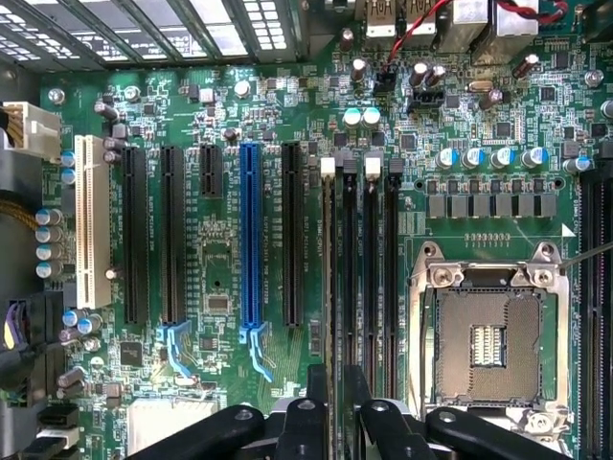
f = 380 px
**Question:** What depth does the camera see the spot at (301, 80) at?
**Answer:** 190 mm.

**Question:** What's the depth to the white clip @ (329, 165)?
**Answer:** 172 mm.

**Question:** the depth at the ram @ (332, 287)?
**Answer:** 188 mm.

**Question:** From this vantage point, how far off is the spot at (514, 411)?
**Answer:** 183 mm.

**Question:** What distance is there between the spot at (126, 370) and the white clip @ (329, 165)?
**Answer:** 151 mm.

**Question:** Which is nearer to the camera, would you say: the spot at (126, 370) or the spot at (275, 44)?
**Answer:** The spot at (275, 44).

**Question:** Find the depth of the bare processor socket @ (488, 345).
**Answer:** 184 mm.

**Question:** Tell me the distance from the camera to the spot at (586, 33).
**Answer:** 178 mm.

